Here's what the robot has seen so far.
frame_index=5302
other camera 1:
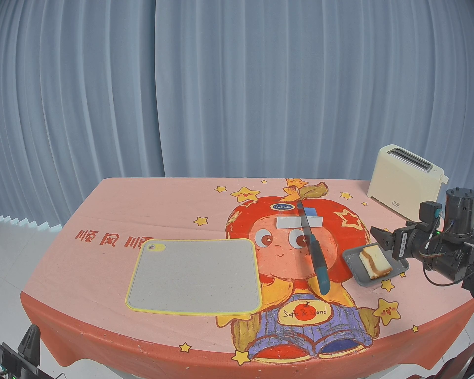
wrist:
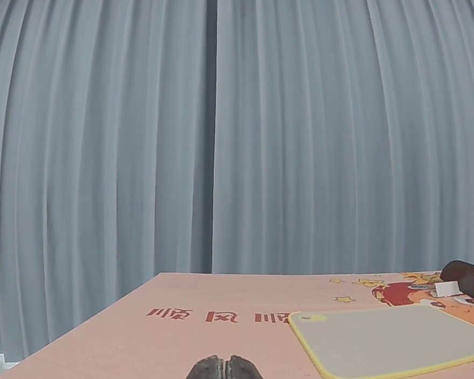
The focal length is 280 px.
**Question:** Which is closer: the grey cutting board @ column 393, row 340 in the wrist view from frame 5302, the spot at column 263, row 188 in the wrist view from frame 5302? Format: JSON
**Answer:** {"value": "grey cutting board @ column 393, row 340 in the wrist view from frame 5302"}

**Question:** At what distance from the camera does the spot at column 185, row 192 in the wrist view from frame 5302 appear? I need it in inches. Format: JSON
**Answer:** {"value_in": 47.5}

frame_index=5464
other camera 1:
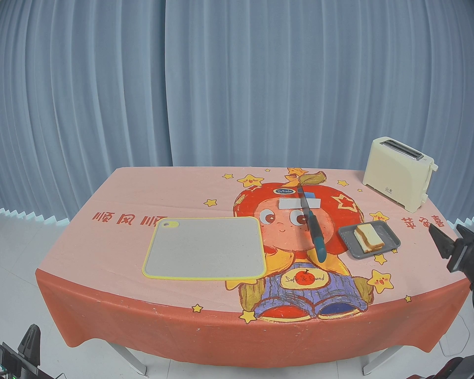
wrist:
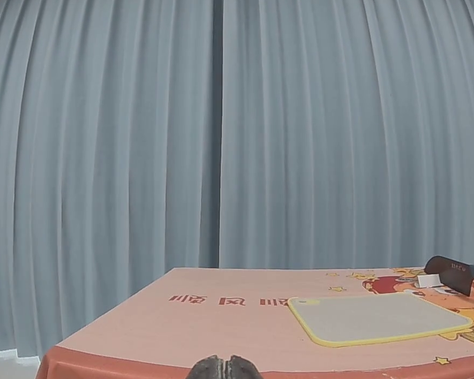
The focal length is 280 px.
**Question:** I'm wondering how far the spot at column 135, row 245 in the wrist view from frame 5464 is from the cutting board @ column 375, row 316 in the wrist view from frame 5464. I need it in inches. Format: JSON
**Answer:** {"value_in": 46.4}

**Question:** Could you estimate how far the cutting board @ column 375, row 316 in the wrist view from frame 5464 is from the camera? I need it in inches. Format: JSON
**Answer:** {"value_in": 15.3}

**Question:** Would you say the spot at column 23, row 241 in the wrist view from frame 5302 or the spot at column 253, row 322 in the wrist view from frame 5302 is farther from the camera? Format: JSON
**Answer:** {"value": "spot at column 23, row 241 in the wrist view from frame 5302"}

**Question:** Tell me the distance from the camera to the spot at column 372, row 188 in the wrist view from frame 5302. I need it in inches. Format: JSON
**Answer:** {"value_in": 48.7}

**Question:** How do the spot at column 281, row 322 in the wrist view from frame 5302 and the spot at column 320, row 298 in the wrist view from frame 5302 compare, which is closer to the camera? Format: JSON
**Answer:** {"value": "spot at column 281, row 322 in the wrist view from frame 5302"}

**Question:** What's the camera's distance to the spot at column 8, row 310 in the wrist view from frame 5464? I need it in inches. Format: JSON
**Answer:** {"value_in": 50.5}

